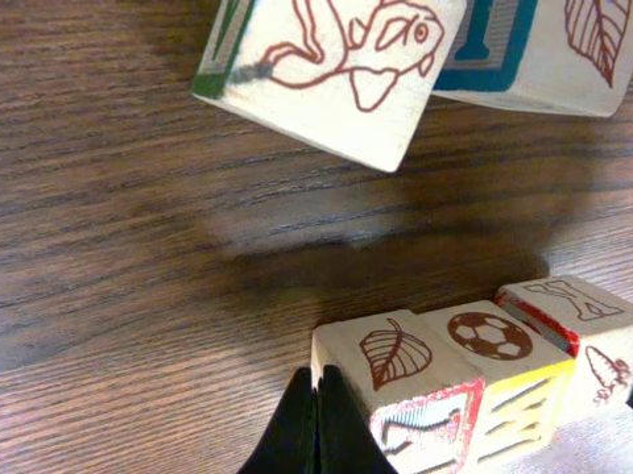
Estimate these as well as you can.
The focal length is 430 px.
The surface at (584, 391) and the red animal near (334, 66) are 0.111 metres apart.
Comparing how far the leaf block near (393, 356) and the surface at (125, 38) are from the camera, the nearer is the surface at (125, 38).
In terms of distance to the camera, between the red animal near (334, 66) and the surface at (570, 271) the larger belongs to the surface at (570, 271).
